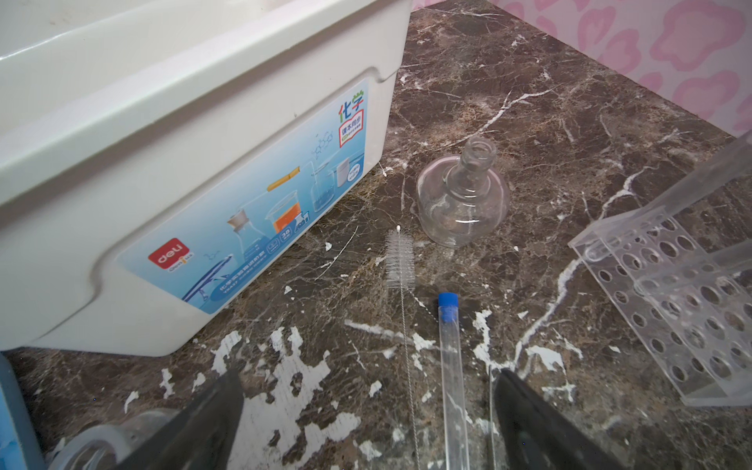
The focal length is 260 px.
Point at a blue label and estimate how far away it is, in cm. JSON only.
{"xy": [207, 252], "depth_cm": 16.1}
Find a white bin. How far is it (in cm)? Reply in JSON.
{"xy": [118, 105], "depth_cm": 8.1}
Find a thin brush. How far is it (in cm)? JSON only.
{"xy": [400, 257], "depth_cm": 24.3}
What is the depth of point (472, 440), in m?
0.18
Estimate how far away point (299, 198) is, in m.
0.21
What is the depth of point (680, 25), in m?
0.39
